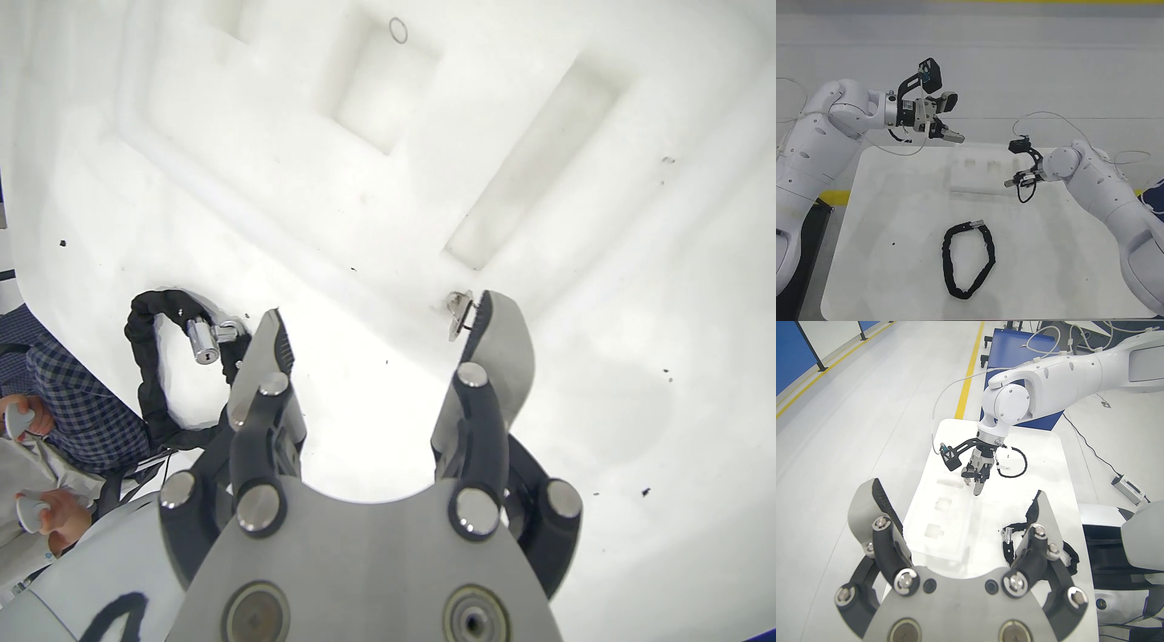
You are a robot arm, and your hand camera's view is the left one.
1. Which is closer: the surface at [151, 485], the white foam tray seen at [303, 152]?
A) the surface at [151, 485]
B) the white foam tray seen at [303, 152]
B
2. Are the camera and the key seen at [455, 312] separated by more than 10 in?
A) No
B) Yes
A
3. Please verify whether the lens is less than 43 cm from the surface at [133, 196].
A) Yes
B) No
A
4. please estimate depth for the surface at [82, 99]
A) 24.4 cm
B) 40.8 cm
A
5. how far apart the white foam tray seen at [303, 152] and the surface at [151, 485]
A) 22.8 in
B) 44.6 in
B
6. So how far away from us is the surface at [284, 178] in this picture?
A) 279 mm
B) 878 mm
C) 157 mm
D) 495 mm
C
